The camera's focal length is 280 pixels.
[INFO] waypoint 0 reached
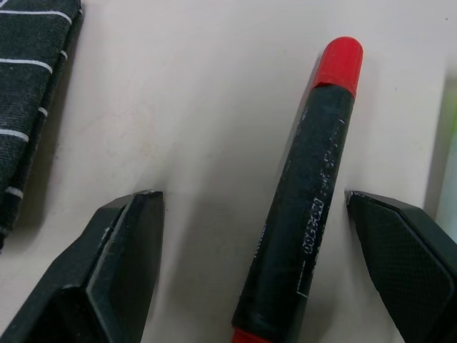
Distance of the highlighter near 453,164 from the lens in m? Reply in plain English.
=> Relative to the camera, the highlighter near 453,164 sits at a depth of 0.104 meters.
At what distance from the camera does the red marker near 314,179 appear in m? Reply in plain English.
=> Along the camera's viewing axis, the red marker near 314,179 is 0.089 meters out.
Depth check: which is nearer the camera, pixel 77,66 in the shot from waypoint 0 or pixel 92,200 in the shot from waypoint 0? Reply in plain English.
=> Of pixel 77,66 in the shot from waypoint 0 and pixel 92,200 in the shot from waypoint 0, the shallower in depth is pixel 92,200 in the shot from waypoint 0.
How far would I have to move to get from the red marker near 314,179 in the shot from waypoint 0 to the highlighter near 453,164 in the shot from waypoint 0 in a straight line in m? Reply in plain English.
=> The direct distance between the red marker near 314,179 in the shot from waypoint 0 and the highlighter near 453,164 in the shot from waypoint 0 works out to 0.059 meters.
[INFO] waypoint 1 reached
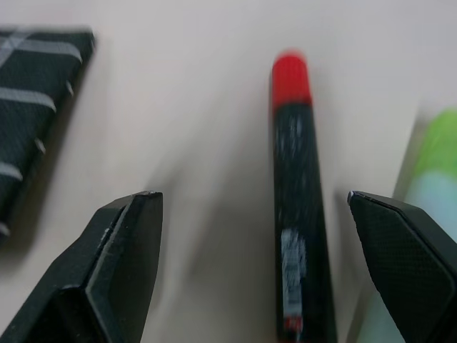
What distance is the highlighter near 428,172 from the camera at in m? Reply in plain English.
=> The highlighter near 428,172 has a depth from the camera of 0.107 meters.
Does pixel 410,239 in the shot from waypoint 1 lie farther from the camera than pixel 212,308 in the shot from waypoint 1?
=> no
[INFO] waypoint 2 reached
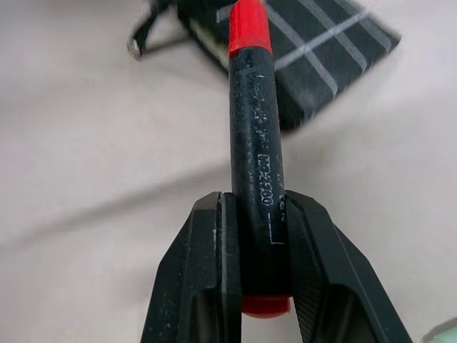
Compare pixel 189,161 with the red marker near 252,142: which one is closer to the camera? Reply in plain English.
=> In the comparison between pixel 189,161 and the red marker near 252,142, the closer to the camera is the red marker near 252,142.
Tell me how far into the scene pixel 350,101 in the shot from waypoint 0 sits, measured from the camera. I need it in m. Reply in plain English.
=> The camera is separated from pixel 350,101 in the shot from waypoint 0 by 0.104 meters.
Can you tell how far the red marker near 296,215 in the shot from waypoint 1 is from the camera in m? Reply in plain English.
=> The z-distance from the camera to the red marker near 296,215 in the shot from waypoint 1 is 0.089 meters.
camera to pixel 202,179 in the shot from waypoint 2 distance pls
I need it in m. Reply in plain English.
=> Pixel 202,179 in the shot from waypoint 2 appears at a camera distance of 0.142 meters.
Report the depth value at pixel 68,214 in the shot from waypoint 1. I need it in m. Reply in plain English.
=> Pixel 68,214 in the shot from waypoint 1 lies at roughly 0.105 meters from the camera.
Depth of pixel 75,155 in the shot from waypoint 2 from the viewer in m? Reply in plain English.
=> Pixel 75,155 in the shot from waypoint 2 appears at a camera distance of 0.136 meters.
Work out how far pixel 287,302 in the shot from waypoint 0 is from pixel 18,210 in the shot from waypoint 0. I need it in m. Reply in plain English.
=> distance from pixel 287,302 in the shot from waypoint 0 to pixel 18,210 in the shot from waypoint 0 is roughly 0.084 meters
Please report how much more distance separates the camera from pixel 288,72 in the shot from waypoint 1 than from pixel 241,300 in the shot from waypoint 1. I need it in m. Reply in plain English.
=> Subtracting the depth of pixel 241,300 in the shot from waypoint 1 from that of pixel 288,72 in the shot from waypoint 1 gives 0.025 meters.
